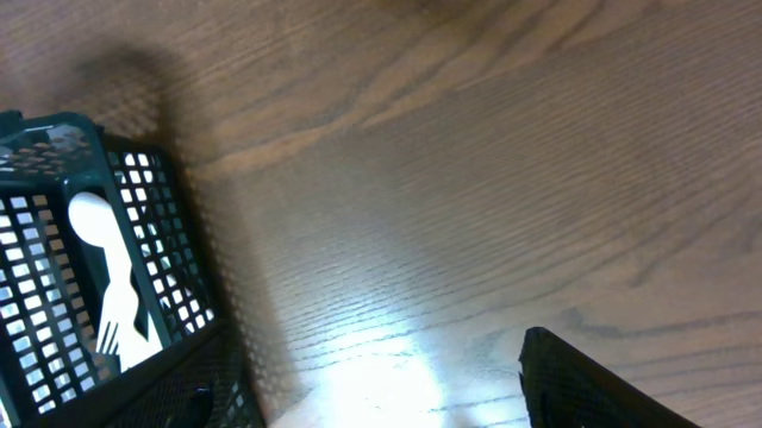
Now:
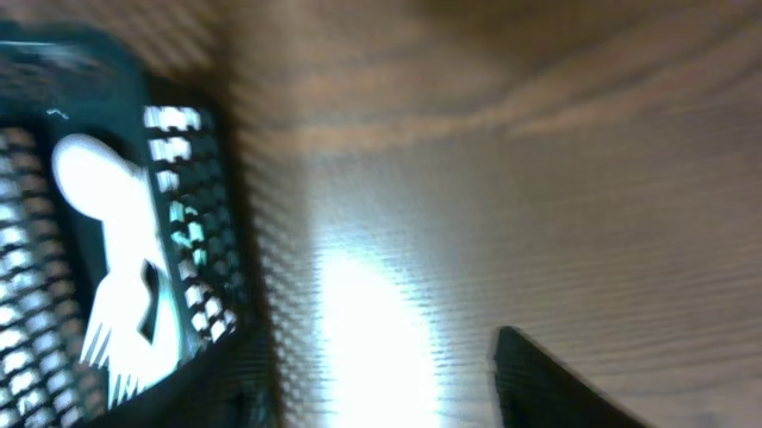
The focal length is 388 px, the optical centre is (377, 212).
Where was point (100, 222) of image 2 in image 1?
[102, 249]
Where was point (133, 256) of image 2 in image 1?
[124, 269]
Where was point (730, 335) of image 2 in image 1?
[565, 241]
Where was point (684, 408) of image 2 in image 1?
[554, 310]
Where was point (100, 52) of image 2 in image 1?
[74, 124]
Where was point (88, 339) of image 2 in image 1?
[100, 336]
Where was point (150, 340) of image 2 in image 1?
[145, 335]
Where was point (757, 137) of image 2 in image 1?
[525, 93]
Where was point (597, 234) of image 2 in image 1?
[442, 186]
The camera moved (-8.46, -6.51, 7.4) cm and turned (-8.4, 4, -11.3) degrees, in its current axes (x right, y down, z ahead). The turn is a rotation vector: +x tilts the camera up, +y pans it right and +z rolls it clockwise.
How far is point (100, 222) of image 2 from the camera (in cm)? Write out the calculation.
Match in image 1: (102, 249)
Lens distortion: small
Corrected for the turn = (102, 249) rotated by (8.4, -4, 11.3) degrees = (61, 132)
Shift in y = 132 − 222 = -90 px
Pixels from centre = 132 − 212 = -80 px
Depth = (focal length × move down − pixels from centre × move ahead) / shift = (388 × (-6.51) − (-80) × 7.4) / (-90) = (-2525.88 − (-592)) / (-90) = -1933.88 / (-90) = 21.5 cm
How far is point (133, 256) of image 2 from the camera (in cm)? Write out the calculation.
Match in image 1: (124, 269)
Lens distortion: small
Corrected for the turn = (124, 269) rotated by (8.4, -4, 11.3) degrees = (83, 158)
Shift in y = 158 − 256 = -98 px
Pixels from centre = 158 − 212 = -54 px
Depth = (focal length × move down − pixels from centre × move ahead) / shift = (388 × (-6.51) − (-54) × 7.4) / (-98) = (-2525.88 − (-399.6)) / (-98) = -2126.28 / (-98) = 21.7 cm
